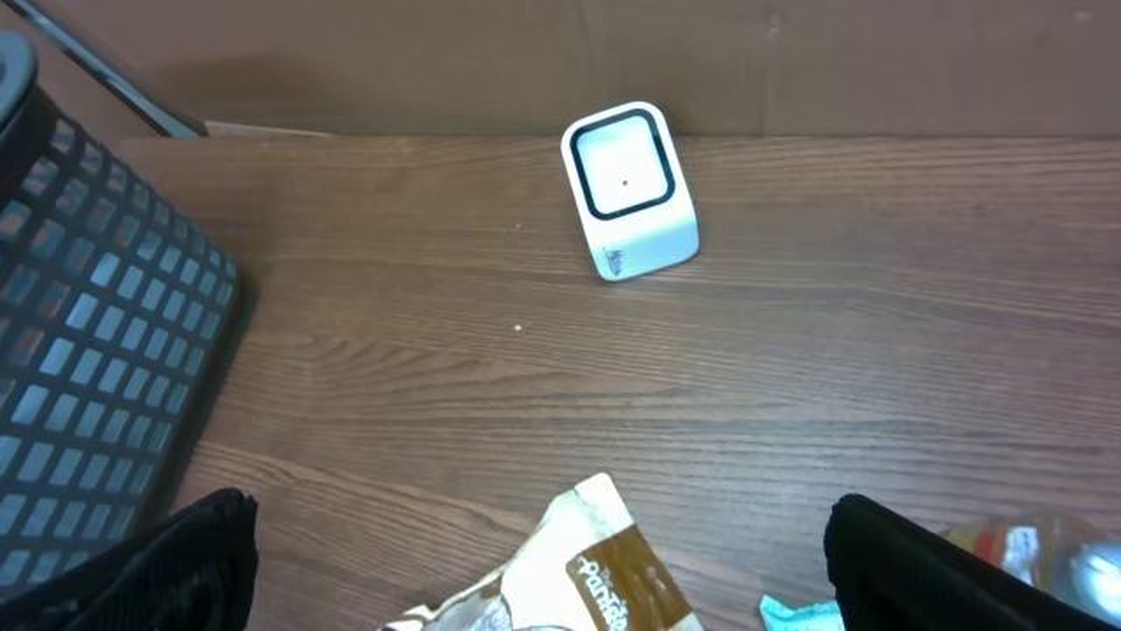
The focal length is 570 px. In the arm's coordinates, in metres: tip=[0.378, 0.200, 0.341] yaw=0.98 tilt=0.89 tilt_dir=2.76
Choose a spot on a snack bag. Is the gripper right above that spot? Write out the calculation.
Snack bag: pixel (585, 581)
Going straight down, the gripper lands at: (676, 564)
Offset right in the image ≈ -0.060 m
Offset up in the image ≈ -0.011 m
Image right, in the arm's axes = (cos(yaw), sin(yaw)) = (cos(0.98), sin(0.98)) = (0.557, 0.830)
Image up, in the arm's axes = (-sin(yaw), cos(yaw)) = (-0.830, 0.557)
Move = offset right × image right + offset up × image up = -0.060 × (0.557, 0.830) + (-0.011) × (-0.830, 0.557) = (-0.024, -0.056) m
Target = tip + move = (0.378, 0.200) + (-0.024, -0.056) = (0.354, 0.144) m
Distance to move = √((-0.024)² + (-0.056)²) = 0.061 m
Lined up (within 0.02 m)? 0.061 ≥ 0.02, so no
